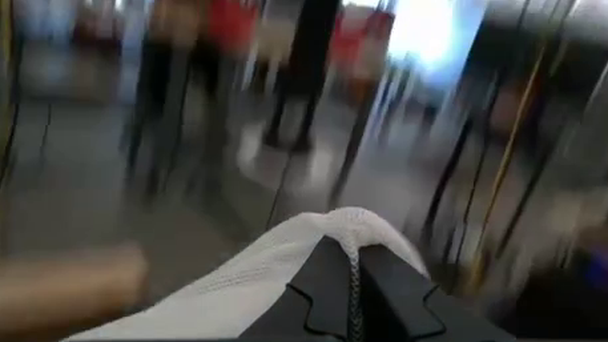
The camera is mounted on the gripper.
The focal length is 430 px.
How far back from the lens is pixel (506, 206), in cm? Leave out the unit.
297.8
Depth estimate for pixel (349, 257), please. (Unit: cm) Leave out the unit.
8.9
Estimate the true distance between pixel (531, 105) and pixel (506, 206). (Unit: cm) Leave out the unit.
75.9
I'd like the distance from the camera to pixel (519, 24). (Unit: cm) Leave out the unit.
312.5
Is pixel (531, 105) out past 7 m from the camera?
Nope.
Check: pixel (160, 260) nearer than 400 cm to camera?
Yep.
